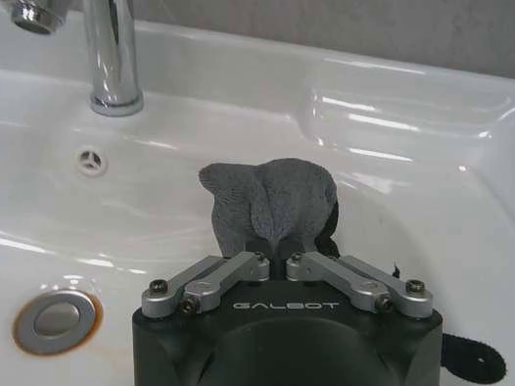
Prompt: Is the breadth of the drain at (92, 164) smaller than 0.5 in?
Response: No.

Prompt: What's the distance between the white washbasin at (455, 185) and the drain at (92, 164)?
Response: That's roughly 13.0 in.

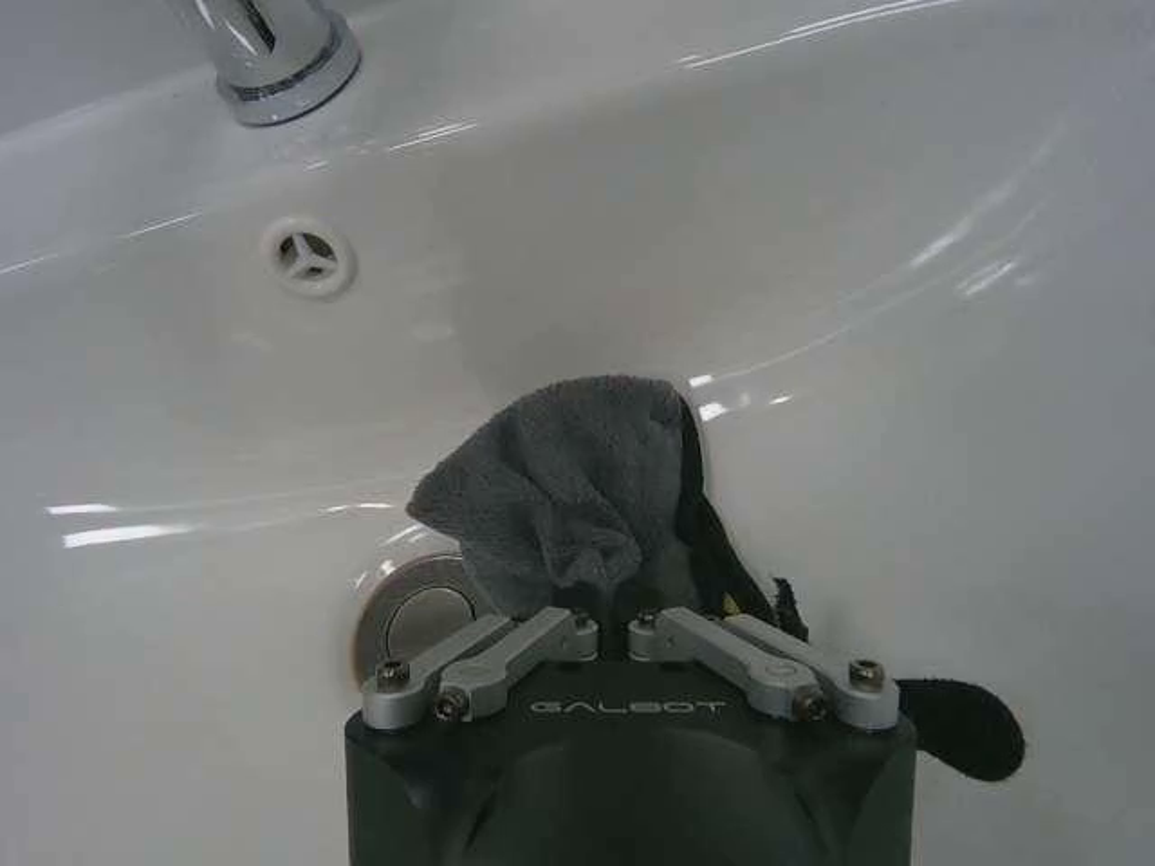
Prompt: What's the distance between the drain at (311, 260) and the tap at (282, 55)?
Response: That's roughly 2.6 in.

